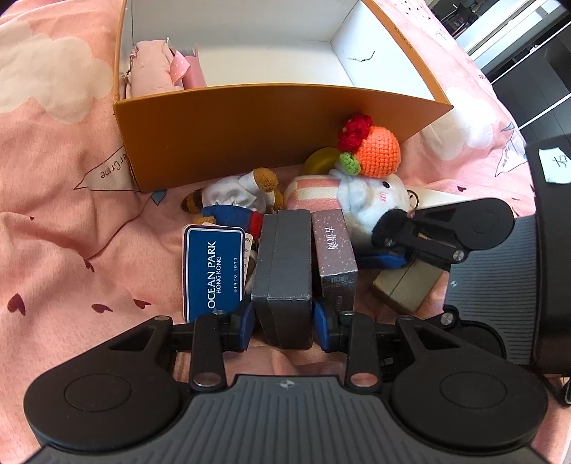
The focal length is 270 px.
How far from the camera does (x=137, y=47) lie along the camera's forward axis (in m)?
0.140

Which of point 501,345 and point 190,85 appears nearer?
point 501,345

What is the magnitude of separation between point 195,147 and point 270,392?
0.513 ft

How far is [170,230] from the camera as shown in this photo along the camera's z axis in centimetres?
19.7

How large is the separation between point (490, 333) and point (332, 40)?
42.5 cm

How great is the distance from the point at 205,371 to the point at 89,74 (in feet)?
0.766

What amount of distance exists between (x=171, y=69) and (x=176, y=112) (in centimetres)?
5.5

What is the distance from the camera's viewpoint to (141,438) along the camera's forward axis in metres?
0.036

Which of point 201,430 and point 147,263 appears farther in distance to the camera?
point 147,263

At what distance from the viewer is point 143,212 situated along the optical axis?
0.199 metres

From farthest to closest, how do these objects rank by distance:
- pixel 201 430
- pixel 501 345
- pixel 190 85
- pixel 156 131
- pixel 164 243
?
pixel 164 243 → pixel 190 85 → pixel 156 131 → pixel 501 345 → pixel 201 430

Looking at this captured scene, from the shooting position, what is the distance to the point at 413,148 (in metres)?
0.299

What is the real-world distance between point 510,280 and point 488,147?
0.281 metres

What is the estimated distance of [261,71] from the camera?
0.897 ft

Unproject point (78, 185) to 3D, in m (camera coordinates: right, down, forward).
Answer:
(-0.136, -0.034, 0.133)

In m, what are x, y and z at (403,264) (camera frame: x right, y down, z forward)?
(0.099, 0.022, 0.207)

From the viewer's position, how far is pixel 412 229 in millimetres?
189

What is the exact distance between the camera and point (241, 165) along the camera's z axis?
21.3 cm

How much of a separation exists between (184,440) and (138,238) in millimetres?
170

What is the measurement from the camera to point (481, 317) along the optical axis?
10.6 centimetres

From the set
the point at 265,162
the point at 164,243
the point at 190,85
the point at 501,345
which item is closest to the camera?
the point at 501,345

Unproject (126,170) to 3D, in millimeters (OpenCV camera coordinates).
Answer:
(-127, -53, 178)

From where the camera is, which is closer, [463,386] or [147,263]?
[463,386]
